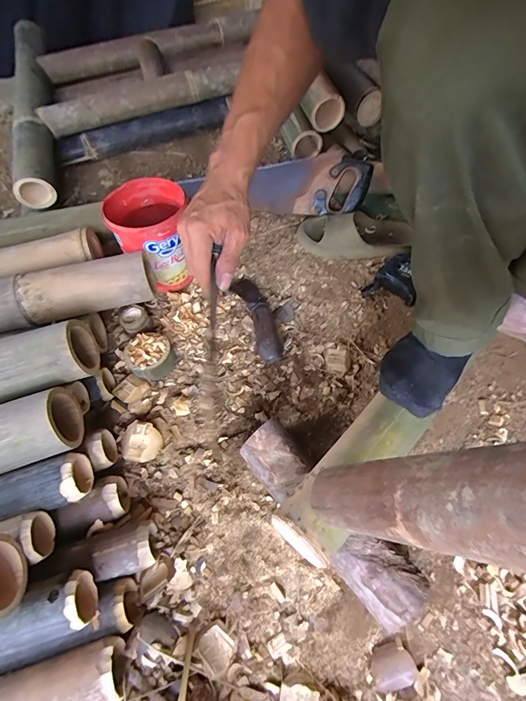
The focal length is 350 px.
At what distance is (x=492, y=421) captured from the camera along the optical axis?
0.53m

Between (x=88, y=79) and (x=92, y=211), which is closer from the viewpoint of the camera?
(x=92, y=211)

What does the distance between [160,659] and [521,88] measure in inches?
23.13

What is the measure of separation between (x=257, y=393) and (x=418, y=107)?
44.6cm

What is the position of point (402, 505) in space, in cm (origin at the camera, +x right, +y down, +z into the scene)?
(8.6, 9.5, 21.5)

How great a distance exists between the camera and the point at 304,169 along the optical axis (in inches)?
30.34

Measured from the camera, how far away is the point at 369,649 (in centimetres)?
41.0

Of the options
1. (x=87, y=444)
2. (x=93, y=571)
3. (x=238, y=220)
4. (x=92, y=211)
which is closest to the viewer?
(x=238, y=220)

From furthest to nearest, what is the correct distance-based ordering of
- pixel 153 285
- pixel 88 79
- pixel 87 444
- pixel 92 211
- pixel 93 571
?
pixel 88 79 → pixel 92 211 → pixel 153 285 → pixel 87 444 → pixel 93 571

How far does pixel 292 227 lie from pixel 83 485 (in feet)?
2.02

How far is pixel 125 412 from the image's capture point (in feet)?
1.88

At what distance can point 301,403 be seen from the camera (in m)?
0.58

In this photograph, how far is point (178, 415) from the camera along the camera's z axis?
0.57 meters

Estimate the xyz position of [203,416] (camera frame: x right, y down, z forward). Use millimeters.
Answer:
(-95, 106, 567)

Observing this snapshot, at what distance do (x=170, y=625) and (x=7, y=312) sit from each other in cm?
49.4

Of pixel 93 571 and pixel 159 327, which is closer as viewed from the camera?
pixel 93 571

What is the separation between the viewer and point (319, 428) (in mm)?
551

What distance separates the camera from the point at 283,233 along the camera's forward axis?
765mm

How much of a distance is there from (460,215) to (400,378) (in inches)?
9.39

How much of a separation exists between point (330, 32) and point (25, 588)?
0.63 metres

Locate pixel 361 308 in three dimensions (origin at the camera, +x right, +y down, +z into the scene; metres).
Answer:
(0.183, -0.076, 0.659)

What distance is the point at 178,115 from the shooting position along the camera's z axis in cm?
87.0

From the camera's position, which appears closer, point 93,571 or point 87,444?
point 93,571
